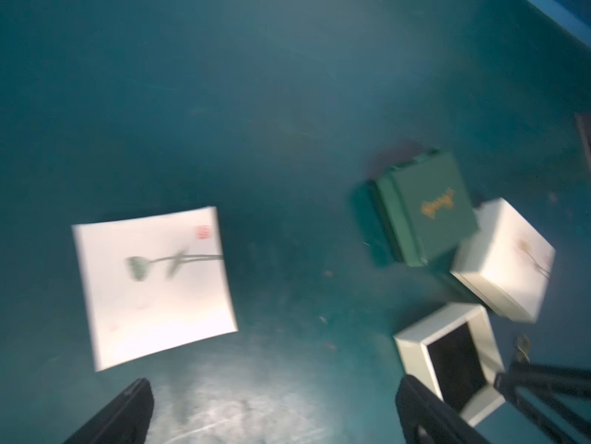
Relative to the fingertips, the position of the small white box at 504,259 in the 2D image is higher.
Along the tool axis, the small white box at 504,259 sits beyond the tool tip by 15.0 cm.
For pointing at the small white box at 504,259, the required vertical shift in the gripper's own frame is down.
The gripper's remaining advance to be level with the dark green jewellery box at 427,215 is 14.8 cm.
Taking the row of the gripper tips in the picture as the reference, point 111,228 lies above it.
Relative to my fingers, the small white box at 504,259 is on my right.
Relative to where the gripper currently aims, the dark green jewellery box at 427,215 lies 14.0 cm right and 0.1 cm up.
